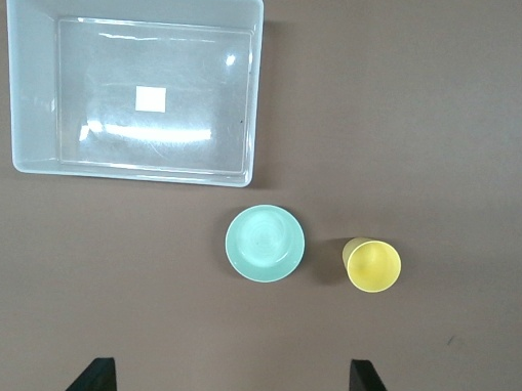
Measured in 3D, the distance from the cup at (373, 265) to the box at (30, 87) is 550 mm.
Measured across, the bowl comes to 125 mm.
